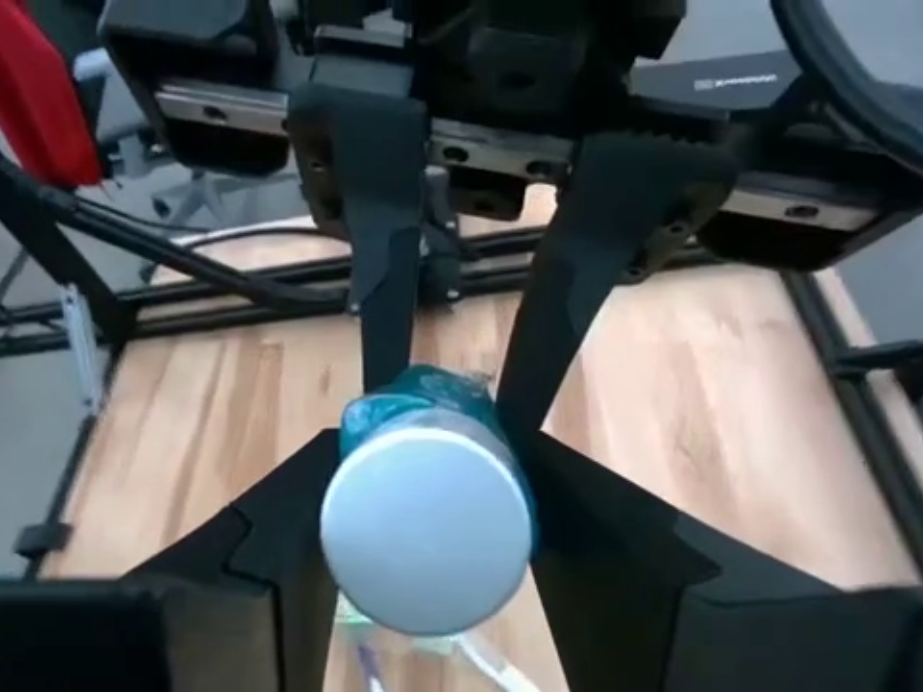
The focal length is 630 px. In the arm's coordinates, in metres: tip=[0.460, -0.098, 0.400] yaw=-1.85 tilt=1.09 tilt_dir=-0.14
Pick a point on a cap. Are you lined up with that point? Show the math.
Cap: at (429, 529)
Spot straight below the gripper: (433, 456)
Gap right in the image ≈ 0.004 m
Gap up in the image ≈ -0.029 m
Image right, in the arm's axes = (cos(yaw), sin(yaw)) = (cos(-1.85), sin(-1.85)) = (-0.276, -0.961)
Image up, in the arm's axes = (-sin(yaw), cos(yaw)) = (0.961, -0.276)
Move = gap right * image right + gap up * image up = 0.004 * (-0.276, -0.961) + (-0.029) * (0.961, -0.276) = (-0.029, 0.004) m
New position = tip + move = (0.460, -0.098) + (-0.029, 0.004) = (0.431, -0.094) m
Length of the move = sqrt((-0.029)^2 + 0.004^2) = 0.029 m
Lined up (within 0.02 m)? 0.029 >= 0.02, so no
